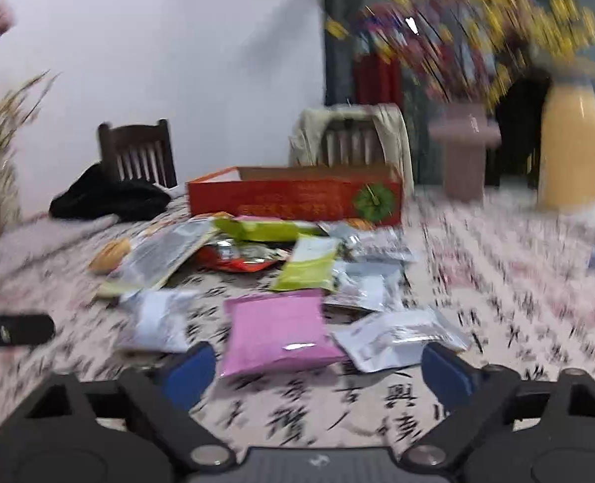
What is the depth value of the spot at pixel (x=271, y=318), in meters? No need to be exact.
0.24 m

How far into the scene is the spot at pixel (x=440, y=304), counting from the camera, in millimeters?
281 mm

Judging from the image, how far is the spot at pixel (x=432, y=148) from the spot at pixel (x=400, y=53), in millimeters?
1700 mm

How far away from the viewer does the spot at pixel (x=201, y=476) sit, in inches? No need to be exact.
2 in

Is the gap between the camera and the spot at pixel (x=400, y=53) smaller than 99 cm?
yep

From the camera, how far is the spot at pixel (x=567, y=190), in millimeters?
537 mm

